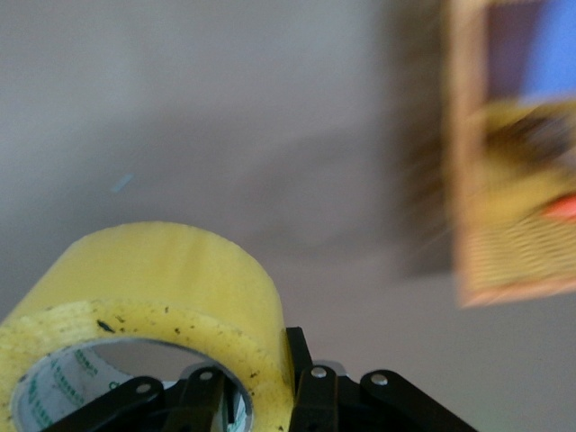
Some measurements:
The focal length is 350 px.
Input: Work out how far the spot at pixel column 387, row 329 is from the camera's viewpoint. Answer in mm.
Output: ~362 mm.
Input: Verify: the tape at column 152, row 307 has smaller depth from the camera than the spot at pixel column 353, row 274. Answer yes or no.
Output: Yes.
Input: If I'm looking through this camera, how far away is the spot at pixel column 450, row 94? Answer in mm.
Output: ~275 mm.
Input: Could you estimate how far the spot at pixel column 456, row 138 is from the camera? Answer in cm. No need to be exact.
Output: ~23 cm.
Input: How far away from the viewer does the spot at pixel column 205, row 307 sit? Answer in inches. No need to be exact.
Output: ~4 in.
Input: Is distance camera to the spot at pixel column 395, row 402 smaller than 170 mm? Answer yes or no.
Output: Yes.
